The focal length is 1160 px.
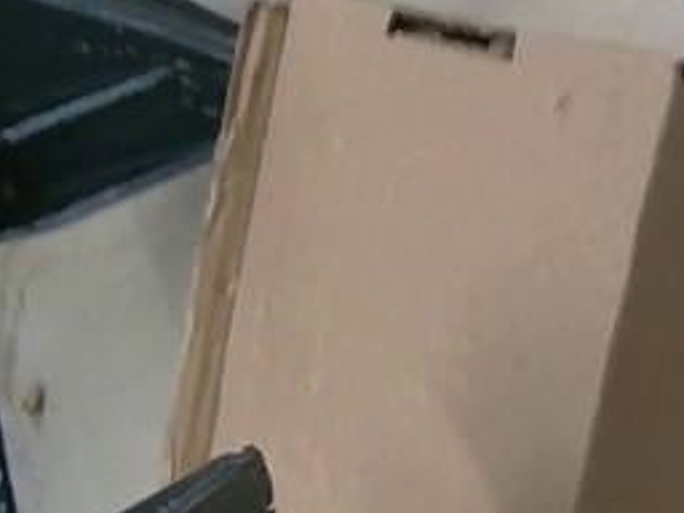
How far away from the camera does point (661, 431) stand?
0.516ft

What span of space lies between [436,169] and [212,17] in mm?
120

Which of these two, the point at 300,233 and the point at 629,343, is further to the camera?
the point at 300,233

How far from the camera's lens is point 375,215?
18.8 cm

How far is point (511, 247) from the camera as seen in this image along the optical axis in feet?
0.532

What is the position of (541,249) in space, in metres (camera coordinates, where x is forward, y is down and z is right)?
(0.157, -0.001, 0.027)

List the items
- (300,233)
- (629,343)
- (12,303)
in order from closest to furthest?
(629,343) → (300,233) → (12,303)

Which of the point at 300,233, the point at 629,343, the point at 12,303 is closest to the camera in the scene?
the point at 629,343

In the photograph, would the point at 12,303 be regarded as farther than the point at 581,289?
Yes

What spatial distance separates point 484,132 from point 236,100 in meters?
0.068

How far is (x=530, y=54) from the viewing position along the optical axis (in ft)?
0.525

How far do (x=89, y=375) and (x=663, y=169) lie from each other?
0.291m

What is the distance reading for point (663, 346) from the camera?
153 mm

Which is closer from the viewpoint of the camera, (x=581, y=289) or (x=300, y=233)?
(x=581, y=289)

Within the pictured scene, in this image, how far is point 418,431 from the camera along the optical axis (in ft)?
0.580

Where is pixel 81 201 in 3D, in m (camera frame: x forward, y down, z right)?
(0.284, -0.013, -0.057)

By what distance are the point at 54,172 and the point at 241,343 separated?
9.0 cm

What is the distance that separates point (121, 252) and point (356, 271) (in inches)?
8.28

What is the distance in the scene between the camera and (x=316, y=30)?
0.205 m

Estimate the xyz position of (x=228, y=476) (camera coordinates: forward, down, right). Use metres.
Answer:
(0.138, 0.025, -0.012)

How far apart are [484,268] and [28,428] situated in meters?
0.310

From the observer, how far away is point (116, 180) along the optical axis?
28.5cm

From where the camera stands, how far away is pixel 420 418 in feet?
0.580
